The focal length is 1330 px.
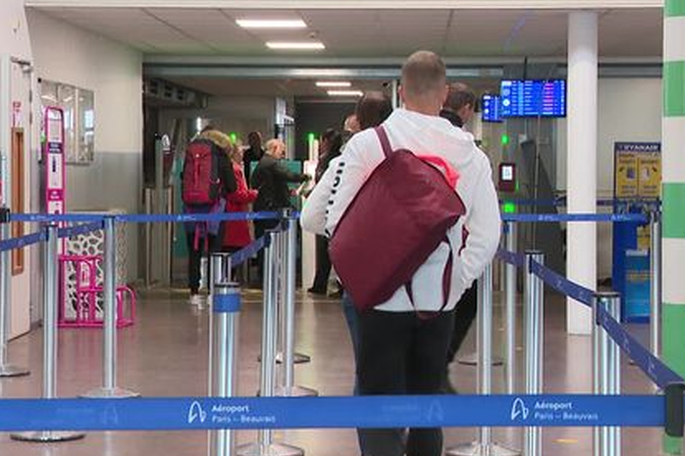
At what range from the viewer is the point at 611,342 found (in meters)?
3.82

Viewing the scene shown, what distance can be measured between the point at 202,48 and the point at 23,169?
4.21 metres

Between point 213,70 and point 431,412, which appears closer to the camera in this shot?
point 431,412

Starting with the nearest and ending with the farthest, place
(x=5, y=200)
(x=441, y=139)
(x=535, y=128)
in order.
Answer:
(x=441, y=139), (x=5, y=200), (x=535, y=128)

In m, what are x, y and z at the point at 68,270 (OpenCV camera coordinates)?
(-2.28, 0.35, 11.05)

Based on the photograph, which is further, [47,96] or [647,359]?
[47,96]

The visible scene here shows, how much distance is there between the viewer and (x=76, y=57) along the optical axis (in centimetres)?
1205

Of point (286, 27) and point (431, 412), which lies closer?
point (431, 412)

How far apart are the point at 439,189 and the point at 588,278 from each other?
6922 millimetres

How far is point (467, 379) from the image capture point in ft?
28.0

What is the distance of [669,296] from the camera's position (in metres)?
6.25

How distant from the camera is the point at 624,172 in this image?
13.8 metres

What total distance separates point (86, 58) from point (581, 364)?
5.77 meters

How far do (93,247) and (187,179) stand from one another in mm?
1839

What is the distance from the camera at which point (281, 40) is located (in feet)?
43.6

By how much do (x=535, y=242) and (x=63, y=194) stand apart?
17.6 feet

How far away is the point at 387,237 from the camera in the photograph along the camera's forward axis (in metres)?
4.24

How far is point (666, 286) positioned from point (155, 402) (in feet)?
12.9

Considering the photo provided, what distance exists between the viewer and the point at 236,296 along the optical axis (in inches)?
157

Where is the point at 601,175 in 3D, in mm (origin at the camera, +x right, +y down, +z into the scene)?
(3012, -605, 15418)

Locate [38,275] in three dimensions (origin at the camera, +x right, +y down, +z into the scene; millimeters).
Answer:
(-2515, 389, 10971)

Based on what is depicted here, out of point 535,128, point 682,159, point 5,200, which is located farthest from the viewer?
point 535,128

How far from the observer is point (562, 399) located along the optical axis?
302 centimetres
